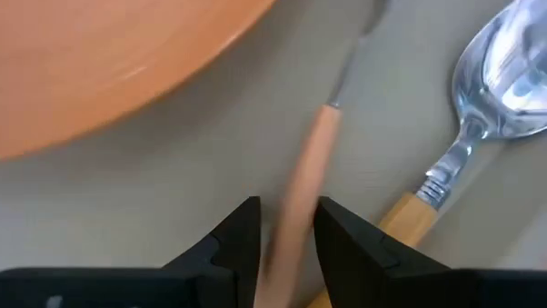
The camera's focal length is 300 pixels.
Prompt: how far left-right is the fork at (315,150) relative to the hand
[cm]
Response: 1.0 cm to the right

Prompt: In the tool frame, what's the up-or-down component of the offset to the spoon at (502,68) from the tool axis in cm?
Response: 5.0 cm up

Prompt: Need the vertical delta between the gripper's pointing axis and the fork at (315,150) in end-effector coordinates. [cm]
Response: 2.2 cm up

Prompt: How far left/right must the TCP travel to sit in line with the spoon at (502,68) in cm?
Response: 7.8 cm to the right

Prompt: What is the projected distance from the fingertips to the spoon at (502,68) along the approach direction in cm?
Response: 1.6 cm

